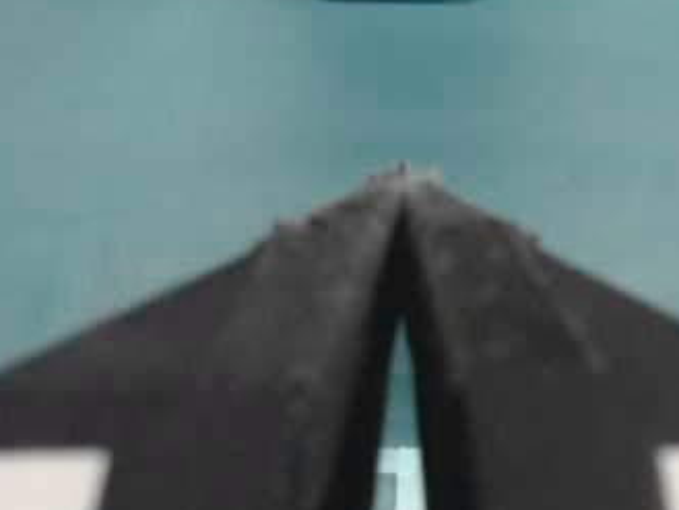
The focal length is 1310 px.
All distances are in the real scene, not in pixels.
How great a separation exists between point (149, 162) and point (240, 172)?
42 millimetres

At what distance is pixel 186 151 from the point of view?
0.595 metres

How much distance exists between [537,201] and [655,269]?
2.48 inches

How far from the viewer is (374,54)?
0.665 m

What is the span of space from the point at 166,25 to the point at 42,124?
0.107m

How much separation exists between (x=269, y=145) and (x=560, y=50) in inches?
6.73

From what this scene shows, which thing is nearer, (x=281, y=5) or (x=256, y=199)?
(x=256, y=199)

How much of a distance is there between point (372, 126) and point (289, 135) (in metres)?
0.039

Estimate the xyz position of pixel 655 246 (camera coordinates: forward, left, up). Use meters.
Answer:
(0.540, -0.131, 0.003)

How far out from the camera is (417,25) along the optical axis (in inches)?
27.15

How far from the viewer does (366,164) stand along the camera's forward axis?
1.925ft

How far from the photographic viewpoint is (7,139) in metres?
0.603

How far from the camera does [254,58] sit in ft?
2.167

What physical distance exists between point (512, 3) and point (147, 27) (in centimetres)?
19.8

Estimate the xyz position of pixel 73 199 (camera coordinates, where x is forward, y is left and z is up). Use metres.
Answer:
(0.567, 0.114, 0.024)

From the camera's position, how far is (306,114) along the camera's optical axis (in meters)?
0.621

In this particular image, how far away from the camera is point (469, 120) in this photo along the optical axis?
0.615 meters

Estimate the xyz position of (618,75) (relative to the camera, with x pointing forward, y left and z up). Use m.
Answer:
(0.650, -0.140, 0.090)

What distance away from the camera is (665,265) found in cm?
53.0
